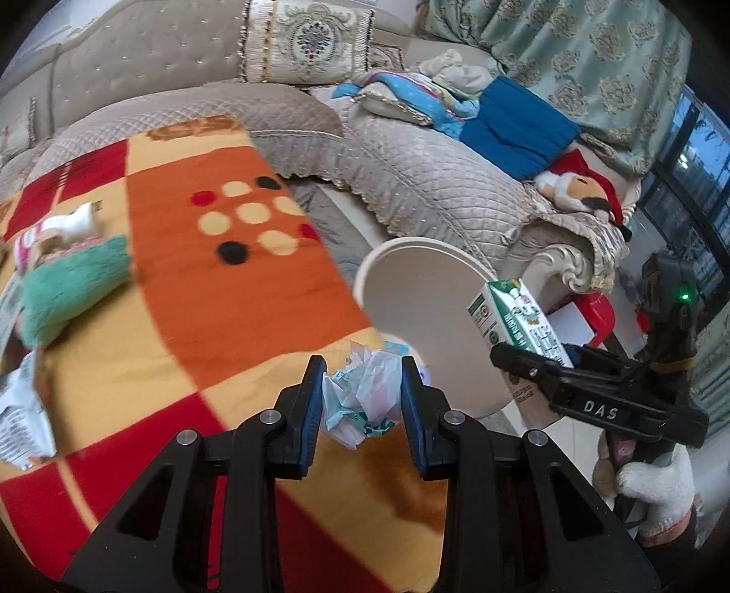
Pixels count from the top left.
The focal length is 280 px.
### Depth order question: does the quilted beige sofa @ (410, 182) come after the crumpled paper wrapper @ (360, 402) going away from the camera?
Yes.

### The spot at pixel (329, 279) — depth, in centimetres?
Its depth is about 23.0 centimetres.

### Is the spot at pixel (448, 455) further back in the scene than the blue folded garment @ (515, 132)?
No.

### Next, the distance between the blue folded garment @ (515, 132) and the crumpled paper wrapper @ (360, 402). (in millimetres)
About 1145 millimetres.

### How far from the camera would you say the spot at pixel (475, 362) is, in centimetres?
It's roughly 44.3 centimetres from the lens.

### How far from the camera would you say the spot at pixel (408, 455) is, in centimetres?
The depth is 15.7 centimetres.

